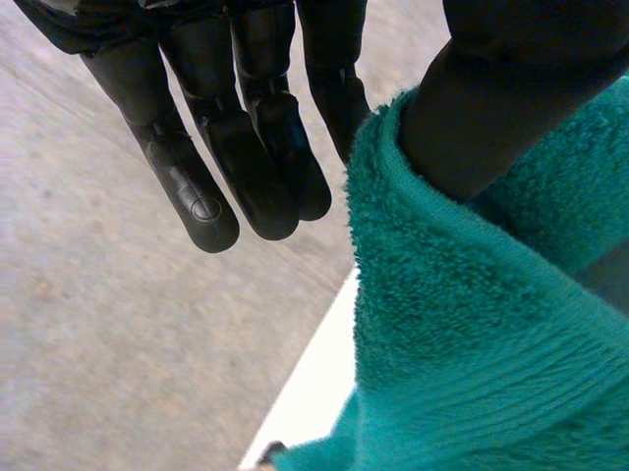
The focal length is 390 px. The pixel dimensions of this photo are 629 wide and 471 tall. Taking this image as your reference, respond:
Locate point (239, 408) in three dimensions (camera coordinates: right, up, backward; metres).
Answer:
(-0.128, -0.287, -0.646)

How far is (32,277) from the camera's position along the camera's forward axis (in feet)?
1.867

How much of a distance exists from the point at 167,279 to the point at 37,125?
308mm

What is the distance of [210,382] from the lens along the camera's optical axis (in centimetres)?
63.6

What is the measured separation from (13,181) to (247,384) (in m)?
0.481

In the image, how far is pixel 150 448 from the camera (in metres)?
0.598

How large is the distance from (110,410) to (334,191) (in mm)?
520

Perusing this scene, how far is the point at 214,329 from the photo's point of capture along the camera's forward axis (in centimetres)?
64.5

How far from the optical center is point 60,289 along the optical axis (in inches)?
22.79

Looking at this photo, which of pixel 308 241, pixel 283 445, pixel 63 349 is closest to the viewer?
pixel 283 445

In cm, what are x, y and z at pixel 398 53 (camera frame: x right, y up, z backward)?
(17.6, 39.3, -81.3)

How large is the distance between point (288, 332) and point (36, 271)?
40.3 centimetres

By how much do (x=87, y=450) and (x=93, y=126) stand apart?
50.2 cm

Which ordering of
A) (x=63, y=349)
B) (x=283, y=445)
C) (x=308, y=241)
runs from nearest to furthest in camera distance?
(x=283, y=445) < (x=63, y=349) < (x=308, y=241)

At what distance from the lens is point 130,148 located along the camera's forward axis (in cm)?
62.9

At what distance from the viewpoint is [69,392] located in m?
0.571

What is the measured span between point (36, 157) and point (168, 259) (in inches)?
9.78

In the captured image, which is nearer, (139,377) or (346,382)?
(346,382)

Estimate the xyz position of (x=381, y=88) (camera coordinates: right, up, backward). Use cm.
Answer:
(13.6, 30.9, -79.2)

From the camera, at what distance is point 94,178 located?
0.608 metres

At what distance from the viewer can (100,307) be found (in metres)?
0.594

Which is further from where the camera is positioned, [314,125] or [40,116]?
[314,125]

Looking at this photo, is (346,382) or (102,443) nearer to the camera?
(346,382)
